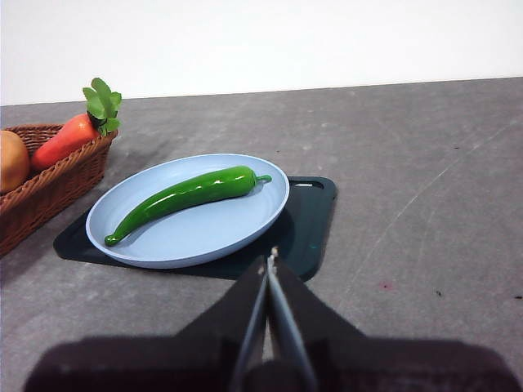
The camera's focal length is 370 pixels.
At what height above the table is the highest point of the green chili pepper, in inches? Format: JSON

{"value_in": 1.4}

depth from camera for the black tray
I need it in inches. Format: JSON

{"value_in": 13.5}

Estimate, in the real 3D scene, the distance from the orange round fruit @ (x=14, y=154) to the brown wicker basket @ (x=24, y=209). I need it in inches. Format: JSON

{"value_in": 4.7}

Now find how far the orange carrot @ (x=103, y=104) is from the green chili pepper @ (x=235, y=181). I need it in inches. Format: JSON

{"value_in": 7.7}

